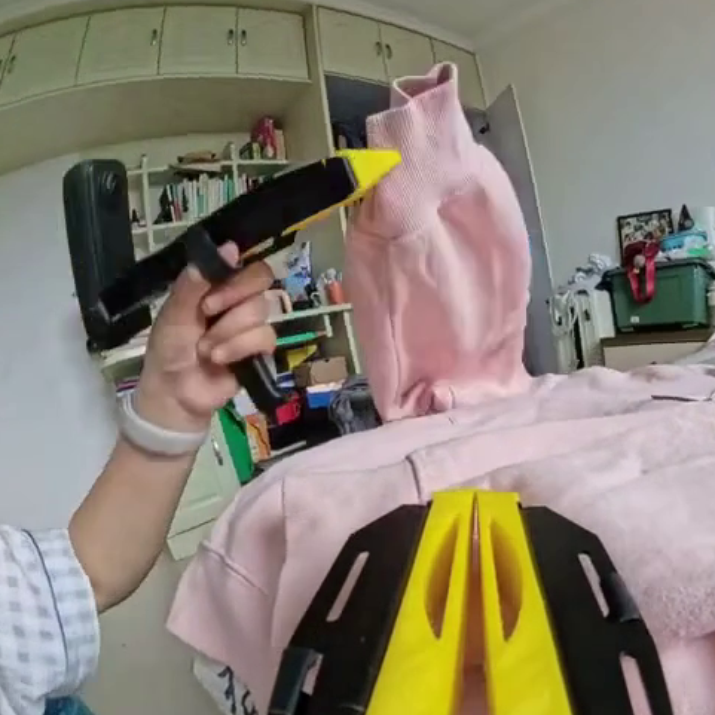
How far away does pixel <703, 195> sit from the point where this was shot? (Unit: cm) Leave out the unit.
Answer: 157
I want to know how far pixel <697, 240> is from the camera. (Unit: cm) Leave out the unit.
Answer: 148
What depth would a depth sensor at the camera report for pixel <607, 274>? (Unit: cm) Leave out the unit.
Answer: 178
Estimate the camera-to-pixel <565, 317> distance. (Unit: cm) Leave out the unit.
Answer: 185
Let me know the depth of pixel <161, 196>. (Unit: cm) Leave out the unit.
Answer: 206
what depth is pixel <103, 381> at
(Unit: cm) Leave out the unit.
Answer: 191
